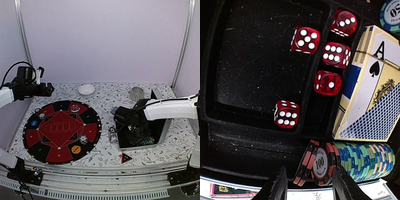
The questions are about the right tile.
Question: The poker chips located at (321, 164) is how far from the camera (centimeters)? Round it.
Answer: It's roughly 10 centimeters from the lens.

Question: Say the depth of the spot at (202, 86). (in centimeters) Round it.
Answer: The spot at (202, 86) sits about 8 centimeters away.

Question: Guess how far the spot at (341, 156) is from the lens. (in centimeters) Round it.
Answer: 10 centimeters.

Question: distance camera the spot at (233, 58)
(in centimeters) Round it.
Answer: About 9 centimeters.

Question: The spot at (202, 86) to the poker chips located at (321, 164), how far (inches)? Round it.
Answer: Close to 4 inches.

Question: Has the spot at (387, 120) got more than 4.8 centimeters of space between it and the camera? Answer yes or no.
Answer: Yes.

